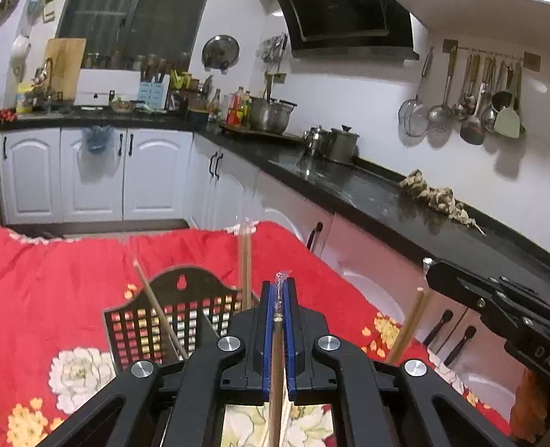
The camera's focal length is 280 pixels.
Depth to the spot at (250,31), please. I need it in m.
1.87 metres

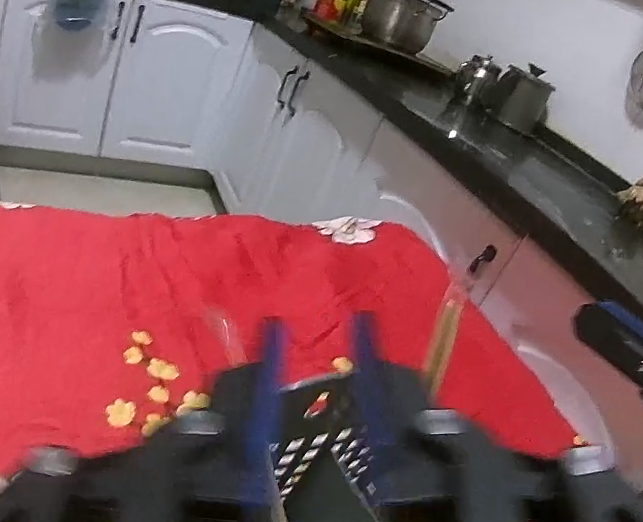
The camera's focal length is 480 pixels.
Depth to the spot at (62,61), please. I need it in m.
1.22 metres

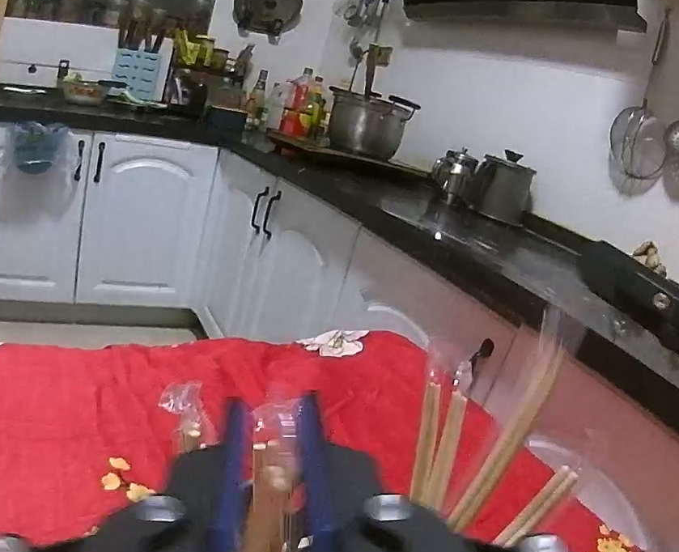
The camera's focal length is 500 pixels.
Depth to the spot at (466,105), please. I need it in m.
1.42 metres

